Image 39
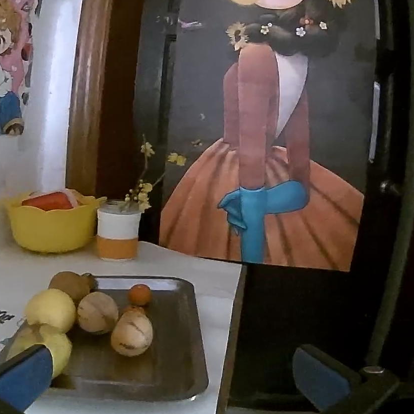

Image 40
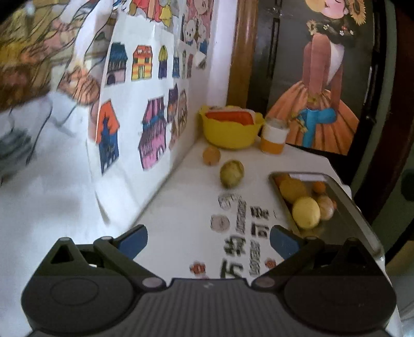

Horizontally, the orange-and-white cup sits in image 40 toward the right.
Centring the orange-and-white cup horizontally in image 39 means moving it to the right.
